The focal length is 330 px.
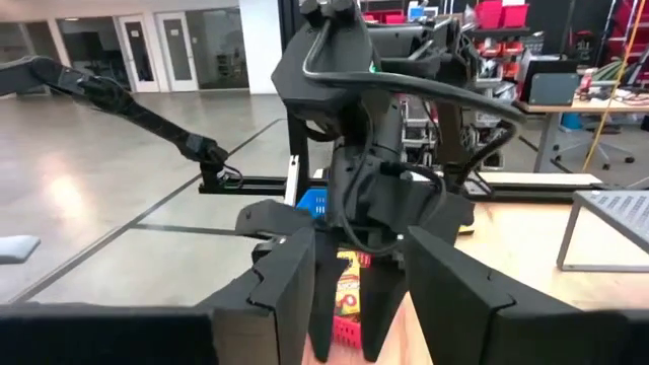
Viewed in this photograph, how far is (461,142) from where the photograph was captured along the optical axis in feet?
2.336

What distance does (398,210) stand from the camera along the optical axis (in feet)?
0.727

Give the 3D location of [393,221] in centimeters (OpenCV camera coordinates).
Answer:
(4.6, 2.5, 22.3)

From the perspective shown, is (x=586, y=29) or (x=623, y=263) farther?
(x=586, y=29)

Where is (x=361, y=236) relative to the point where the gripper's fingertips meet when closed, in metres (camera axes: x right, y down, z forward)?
(0.016, 0.020, 0.132)

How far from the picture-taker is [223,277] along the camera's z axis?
6.054 feet

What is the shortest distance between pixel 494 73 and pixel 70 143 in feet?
16.937

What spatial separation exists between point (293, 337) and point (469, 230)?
0.633 m

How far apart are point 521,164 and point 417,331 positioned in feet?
10.098

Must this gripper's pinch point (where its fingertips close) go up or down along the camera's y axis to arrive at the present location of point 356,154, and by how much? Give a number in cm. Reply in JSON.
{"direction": "up", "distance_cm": 4.1}

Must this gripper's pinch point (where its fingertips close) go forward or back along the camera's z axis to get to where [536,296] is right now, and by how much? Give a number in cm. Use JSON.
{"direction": "back", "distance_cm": 4.7}

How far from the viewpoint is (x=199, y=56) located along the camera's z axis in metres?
5.487

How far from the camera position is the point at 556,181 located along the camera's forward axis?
0.801 m

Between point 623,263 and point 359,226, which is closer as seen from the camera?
point 359,226

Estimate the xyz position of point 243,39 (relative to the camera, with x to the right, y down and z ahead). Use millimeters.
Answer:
(-1333, -2357, 5324)

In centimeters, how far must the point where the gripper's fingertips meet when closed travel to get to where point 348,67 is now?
12.7

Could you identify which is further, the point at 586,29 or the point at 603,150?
the point at 586,29

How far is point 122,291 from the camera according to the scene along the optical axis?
69.47 inches

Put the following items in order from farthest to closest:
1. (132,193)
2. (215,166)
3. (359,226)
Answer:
(132,193) > (215,166) > (359,226)

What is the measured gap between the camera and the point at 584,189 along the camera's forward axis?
0.751 meters

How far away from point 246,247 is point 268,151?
5.785ft

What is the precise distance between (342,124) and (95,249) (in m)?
2.484

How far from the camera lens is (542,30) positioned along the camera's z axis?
161.10 inches

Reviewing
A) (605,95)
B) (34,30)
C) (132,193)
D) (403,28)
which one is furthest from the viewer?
(34,30)

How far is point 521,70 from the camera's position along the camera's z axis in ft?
6.746

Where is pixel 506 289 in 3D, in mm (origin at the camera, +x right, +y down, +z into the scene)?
(36, 21, 65)

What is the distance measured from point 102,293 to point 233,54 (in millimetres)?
4621
